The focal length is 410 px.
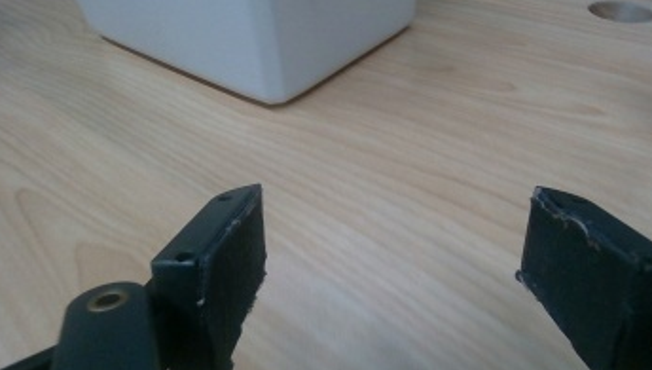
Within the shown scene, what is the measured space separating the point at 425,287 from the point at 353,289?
2.6 cm

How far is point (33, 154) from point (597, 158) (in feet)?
0.958

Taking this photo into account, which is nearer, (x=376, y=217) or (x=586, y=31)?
(x=376, y=217)

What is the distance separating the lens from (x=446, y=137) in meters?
0.213

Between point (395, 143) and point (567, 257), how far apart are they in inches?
5.46

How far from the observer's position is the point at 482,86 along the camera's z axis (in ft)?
0.818

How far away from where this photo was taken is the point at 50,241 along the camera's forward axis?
0.594 feet

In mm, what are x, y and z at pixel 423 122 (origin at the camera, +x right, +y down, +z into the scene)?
(54, -35, 226)

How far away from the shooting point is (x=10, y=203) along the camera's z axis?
7.92 inches

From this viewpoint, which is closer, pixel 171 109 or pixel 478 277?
pixel 478 277

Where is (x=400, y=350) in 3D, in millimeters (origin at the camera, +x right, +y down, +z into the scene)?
(25, 54, 132)

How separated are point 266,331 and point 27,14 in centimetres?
42.2

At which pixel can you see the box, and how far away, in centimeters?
[245,19], 20.9 centimeters

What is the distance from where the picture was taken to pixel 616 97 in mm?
229

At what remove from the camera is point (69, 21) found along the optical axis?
0.384 m

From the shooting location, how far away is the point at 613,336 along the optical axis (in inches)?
2.63

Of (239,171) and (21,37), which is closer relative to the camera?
(239,171)

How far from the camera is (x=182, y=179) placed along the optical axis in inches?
8.07
